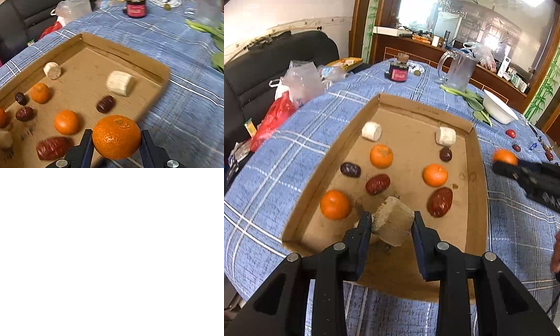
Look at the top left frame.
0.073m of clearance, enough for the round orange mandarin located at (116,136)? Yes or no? yes
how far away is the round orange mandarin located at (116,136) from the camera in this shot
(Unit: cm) ~10.2cm
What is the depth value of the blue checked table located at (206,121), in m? ~0.192m
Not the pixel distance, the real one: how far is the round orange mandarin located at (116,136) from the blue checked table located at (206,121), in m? ~0.157m
